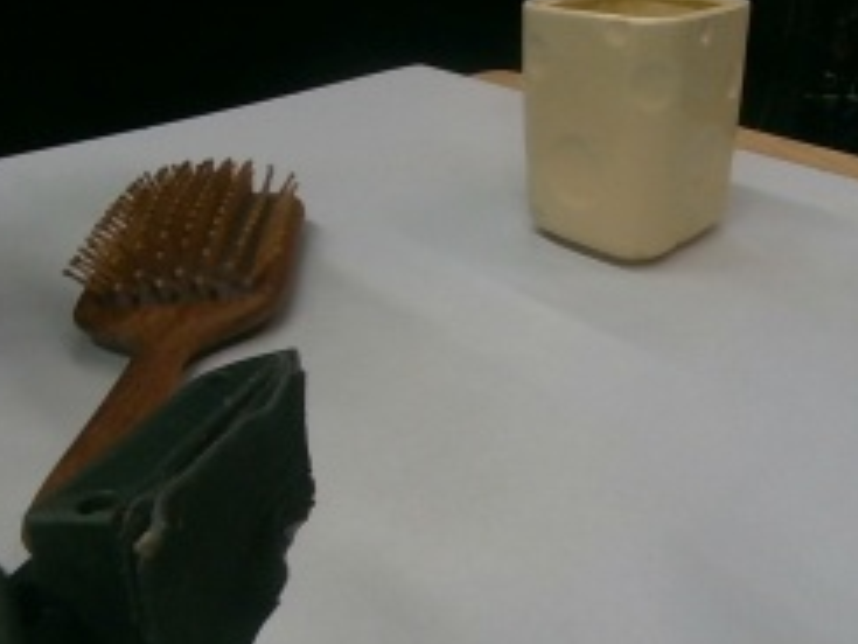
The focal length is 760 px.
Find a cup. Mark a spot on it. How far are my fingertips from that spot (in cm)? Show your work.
Where the fingertips would meet: at (608, 393), depth ≈ 11.2 cm
Cup: at (635, 43), depth ≈ 29.9 cm
Forward = object depth - fingertip depth = 29.9 - 11.2 = 18.7 cm
Right of the fingertips ≈ 2.5 cm
Down from the fingertips ≈ -12.7 cm
Distance = √(forward² + right² + down²) = √(18.7² + 2.5² + (-12.7)²) = 22.7 cm
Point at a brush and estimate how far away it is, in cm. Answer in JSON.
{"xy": [180, 264], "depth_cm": 31.2}
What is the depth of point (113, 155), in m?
0.501
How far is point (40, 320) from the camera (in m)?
0.324
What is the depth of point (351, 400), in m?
0.274
